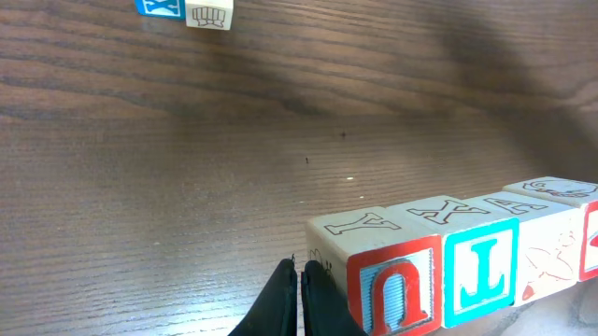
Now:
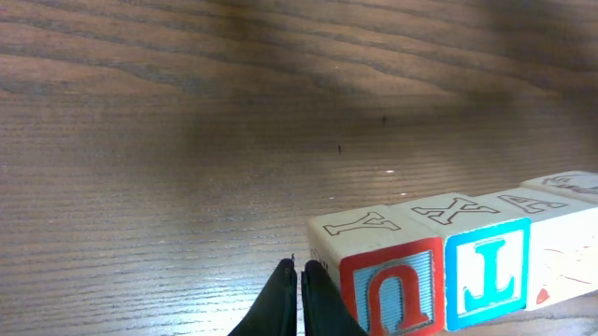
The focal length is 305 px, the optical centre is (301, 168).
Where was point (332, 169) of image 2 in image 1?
[301, 177]
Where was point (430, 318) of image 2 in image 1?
moved
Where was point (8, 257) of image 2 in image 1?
[21, 260]
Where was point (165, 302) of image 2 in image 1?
[160, 296]
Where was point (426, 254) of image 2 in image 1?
moved
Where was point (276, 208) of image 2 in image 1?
[254, 212]
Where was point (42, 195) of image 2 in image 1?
[51, 206]
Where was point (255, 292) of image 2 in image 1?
[239, 285]
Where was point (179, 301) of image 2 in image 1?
[172, 295]
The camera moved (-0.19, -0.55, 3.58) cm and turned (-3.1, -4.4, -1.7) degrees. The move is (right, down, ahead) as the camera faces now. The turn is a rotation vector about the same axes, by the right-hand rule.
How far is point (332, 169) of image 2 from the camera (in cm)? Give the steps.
Same point in image 1: (301, 177)
Lens distortion: small
With the camera's turn undone = (301, 177) rotated by (3.1, 4.4, 1.7) degrees = (324, 161)
Parallax in x = 324 - 332 = -8 px, too small to triangulate
Depth ≈ 19.1 cm
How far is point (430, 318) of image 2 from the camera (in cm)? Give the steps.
Same point in image 1: it moved, so can't triangulate
Depth ≈ 8.1 cm
